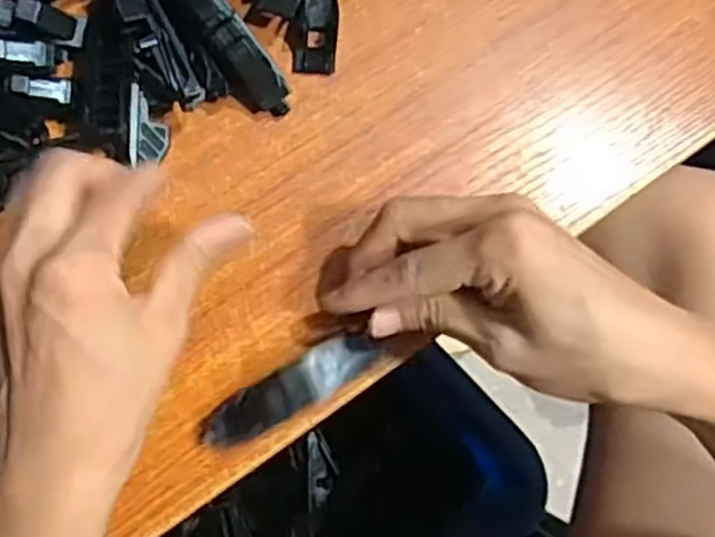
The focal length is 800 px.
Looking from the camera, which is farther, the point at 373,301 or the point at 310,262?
the point at 310,262

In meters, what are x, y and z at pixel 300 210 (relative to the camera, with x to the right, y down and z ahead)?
(-0.026, -0.026, 0.353)

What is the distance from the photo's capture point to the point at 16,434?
25.3 cm

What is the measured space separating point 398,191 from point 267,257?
65 mm

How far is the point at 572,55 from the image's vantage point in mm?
383

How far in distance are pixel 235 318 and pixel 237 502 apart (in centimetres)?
41.8

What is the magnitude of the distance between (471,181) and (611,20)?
11.0 centimetres

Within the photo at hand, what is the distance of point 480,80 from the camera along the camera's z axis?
0.373 m

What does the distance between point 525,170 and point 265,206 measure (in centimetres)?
11.9

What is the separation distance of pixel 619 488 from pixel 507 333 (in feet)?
0.692

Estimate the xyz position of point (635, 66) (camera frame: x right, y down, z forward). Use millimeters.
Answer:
(130, -96, 384)

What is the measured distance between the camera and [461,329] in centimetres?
30.1

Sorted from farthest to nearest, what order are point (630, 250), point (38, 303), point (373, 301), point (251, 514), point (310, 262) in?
point (251, 514) > point (630, 250) > point (310, 262) > point (373, 301) > point (38, 303)

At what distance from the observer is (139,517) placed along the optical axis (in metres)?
0.323

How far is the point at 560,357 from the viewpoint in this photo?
0.285 metres

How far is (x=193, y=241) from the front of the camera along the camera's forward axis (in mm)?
284

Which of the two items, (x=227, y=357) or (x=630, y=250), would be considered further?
(x=630, y=250)

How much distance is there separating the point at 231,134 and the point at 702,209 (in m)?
0.239

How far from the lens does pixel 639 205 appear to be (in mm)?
430

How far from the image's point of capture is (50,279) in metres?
0.242

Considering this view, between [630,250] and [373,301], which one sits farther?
[630,250]

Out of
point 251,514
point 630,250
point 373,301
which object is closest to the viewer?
point 373,301

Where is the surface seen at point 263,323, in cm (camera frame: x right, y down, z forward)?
(-4.0, 2.3, 34.2)
